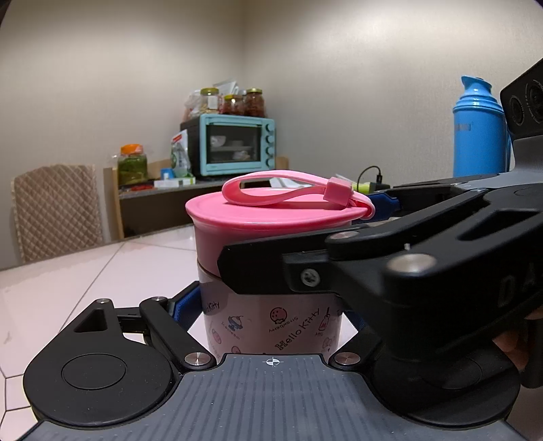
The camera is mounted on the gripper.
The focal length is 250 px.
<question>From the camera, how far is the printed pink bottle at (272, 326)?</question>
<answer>roughly 0.100 metres</answer>
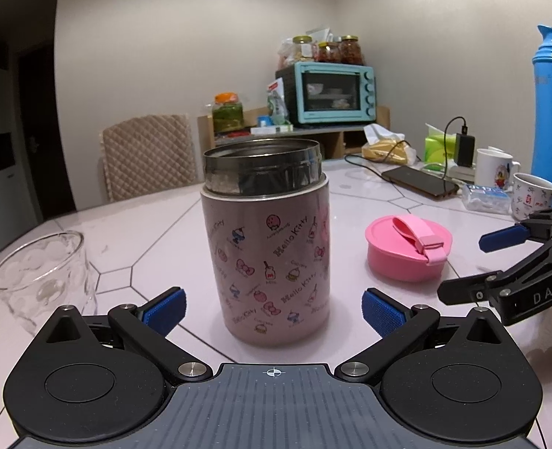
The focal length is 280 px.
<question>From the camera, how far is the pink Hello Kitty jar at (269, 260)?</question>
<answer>roughly 0.156 metres</answer>
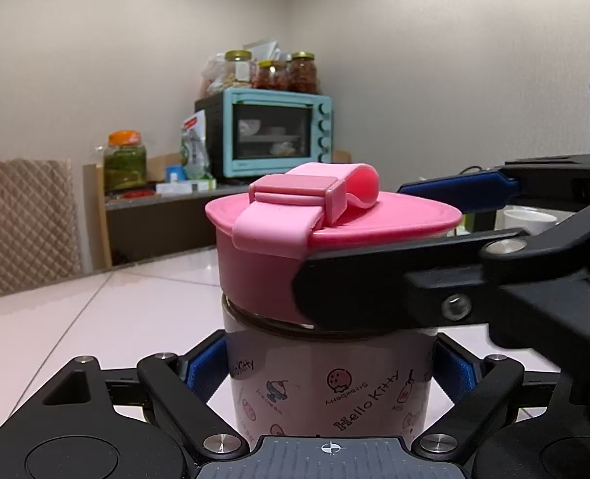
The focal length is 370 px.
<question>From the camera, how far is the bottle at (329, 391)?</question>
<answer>roughly 0.096 metres</answer>
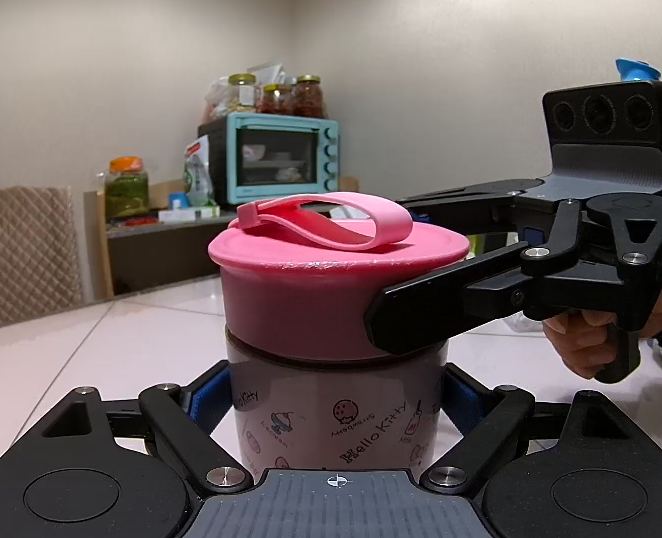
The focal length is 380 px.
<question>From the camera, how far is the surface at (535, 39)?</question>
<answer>roughly 0.776 metres</answer>
